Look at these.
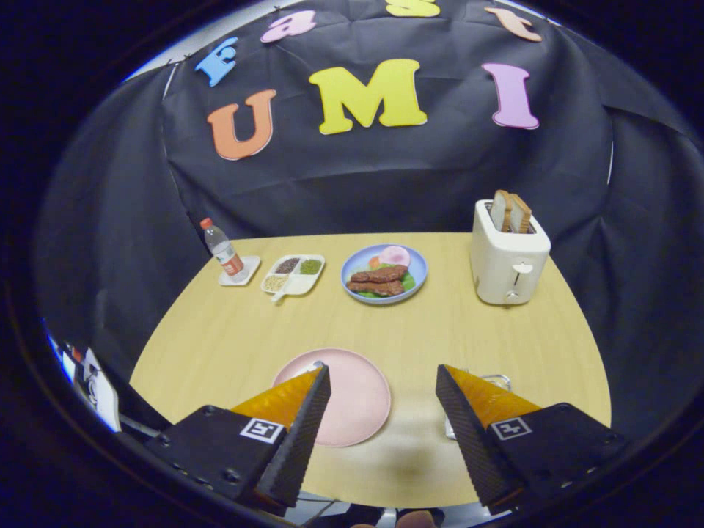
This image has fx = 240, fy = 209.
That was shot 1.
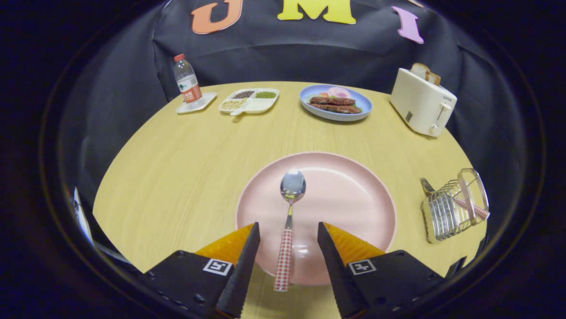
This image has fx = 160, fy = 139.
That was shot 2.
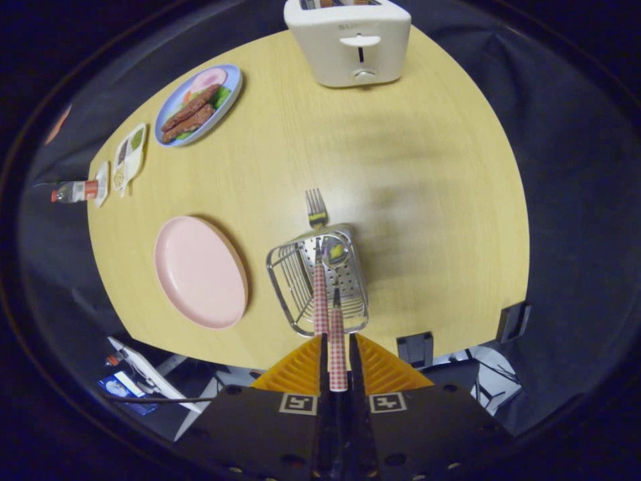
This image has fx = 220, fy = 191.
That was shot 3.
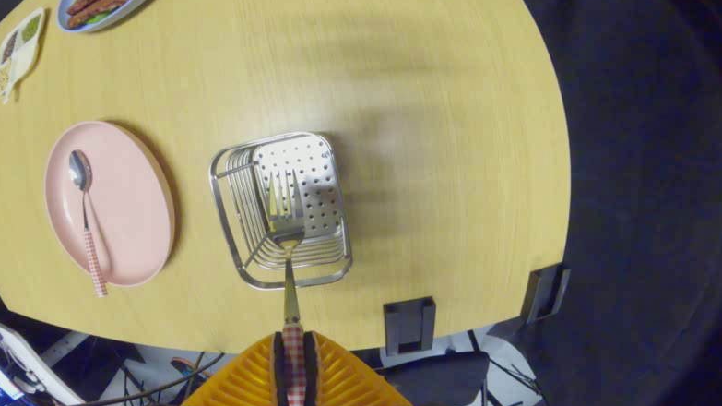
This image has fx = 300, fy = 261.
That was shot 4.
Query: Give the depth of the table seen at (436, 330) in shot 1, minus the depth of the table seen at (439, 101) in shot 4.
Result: 0.148 metres.
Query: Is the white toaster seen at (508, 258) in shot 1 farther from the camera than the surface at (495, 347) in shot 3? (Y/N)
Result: N.
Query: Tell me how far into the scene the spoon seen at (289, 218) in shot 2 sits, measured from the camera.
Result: 0.181 metres.
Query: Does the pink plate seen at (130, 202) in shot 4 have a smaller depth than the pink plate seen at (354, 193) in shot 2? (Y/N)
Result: N.
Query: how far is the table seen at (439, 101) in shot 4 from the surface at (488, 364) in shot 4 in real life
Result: 0.859 metres.
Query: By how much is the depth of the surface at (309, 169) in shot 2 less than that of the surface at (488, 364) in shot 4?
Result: 0.473 metres.
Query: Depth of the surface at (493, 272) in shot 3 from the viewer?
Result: 0.234 metres.
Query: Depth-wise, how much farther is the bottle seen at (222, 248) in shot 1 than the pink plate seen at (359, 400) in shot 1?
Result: 0.268 metres.
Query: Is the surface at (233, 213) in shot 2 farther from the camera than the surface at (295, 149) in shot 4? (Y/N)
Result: N.
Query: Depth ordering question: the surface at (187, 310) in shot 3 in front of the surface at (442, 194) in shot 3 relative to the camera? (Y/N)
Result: N.
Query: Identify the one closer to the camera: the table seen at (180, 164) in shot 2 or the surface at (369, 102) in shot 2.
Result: The table seen at (180, 164) in shot 2.
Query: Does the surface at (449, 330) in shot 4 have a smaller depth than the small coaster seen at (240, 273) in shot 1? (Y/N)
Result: Y.
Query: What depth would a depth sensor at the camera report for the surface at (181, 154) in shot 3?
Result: 0.299 metres.
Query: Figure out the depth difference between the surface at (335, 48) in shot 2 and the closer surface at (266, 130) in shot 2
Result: 0.142 metres.
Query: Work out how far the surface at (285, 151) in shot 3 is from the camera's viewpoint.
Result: 0.269 metres.
